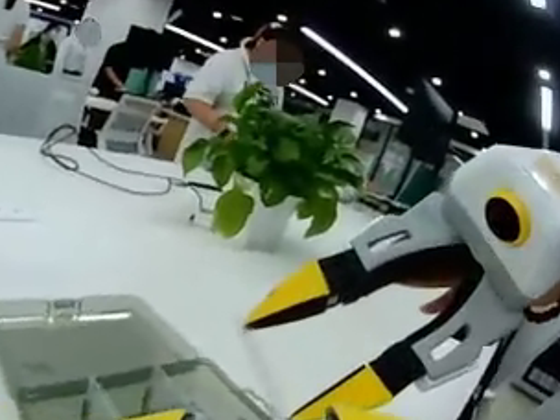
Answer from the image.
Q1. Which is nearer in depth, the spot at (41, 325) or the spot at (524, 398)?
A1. spot at (41, 325)

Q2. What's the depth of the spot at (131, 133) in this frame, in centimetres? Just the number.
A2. 299.0

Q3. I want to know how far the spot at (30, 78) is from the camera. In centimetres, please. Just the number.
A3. 97.0

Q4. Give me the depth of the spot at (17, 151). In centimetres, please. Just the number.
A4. 77.6

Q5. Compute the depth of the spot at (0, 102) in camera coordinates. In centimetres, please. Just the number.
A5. 90.9

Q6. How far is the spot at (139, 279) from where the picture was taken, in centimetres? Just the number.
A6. 46.8

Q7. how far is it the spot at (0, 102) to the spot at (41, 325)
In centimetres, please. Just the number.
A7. 99.5

